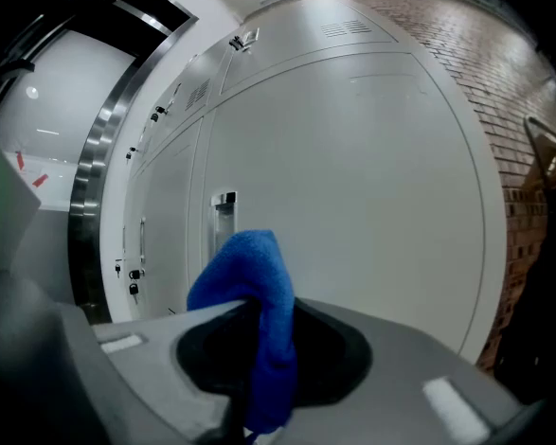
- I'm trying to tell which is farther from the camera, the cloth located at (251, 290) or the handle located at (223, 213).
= handle
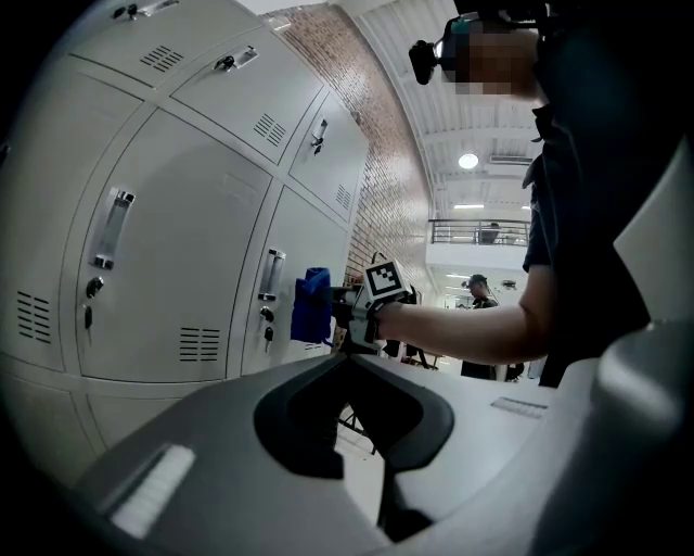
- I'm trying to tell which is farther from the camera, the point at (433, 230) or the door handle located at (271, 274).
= point at (433, 230)
